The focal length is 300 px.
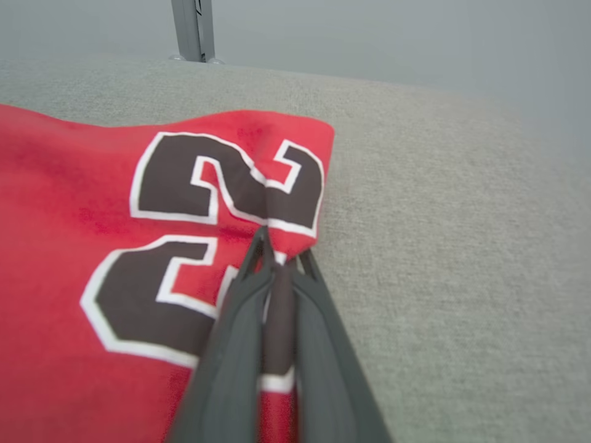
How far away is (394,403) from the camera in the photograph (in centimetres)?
10.1

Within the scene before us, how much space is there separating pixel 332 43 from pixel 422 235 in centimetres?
46.1

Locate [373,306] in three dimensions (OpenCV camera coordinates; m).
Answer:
(0.031, 0.034, 0.122)

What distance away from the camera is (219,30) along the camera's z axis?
488 mm

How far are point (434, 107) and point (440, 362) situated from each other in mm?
214

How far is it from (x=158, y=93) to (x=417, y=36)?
0.45 meters

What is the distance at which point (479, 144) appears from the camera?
217 mm

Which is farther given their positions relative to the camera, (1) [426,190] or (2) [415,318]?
(1) [426,190]

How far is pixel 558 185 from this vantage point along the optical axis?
0.655ft

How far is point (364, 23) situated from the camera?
471 mm

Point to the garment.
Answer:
[14, 245]

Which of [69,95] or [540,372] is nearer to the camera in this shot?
[540,372]

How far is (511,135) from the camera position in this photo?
238 millimetres

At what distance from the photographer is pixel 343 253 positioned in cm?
13.5

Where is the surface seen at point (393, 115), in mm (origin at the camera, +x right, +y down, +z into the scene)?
(74, -81, 231)

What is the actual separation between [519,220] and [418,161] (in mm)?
64

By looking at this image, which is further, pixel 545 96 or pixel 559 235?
pixel 545 96

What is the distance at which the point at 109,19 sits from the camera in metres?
0.47
